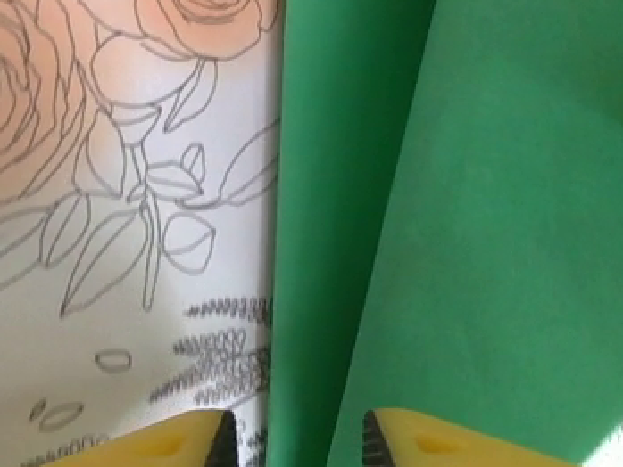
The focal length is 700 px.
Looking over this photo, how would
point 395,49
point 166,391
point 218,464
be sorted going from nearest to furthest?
point 218,464 → point 166,391 → point 395,49

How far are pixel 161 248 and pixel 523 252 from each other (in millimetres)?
59

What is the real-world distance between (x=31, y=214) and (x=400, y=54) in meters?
0.07

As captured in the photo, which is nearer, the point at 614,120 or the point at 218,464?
the point at 218,464

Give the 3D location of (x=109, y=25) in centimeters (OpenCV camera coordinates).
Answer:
(-2.9, -3.0, 9.8)

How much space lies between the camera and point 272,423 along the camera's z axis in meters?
0.12

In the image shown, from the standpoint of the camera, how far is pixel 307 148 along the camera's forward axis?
120 mm

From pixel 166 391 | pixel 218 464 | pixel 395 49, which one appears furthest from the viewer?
pixel 395 49

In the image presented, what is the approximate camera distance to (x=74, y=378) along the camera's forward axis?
9.9 centimetres

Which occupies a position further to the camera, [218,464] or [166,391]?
[166,391]

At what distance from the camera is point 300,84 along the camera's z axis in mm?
118

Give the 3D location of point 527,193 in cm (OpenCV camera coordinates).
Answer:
(3.6, -0.7, 11.6)

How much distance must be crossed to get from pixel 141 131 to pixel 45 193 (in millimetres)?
17

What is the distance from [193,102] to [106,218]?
0.074ft

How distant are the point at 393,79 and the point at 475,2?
22mm

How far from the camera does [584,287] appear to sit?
11.7cm

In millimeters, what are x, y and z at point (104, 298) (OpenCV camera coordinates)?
(-30, 9, 101)

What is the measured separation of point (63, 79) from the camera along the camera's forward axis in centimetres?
9.5

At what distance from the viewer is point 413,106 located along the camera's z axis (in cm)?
12.2

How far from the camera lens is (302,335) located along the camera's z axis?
0.401ft

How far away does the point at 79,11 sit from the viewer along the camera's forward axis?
0.312ft

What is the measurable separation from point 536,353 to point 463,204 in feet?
0.09
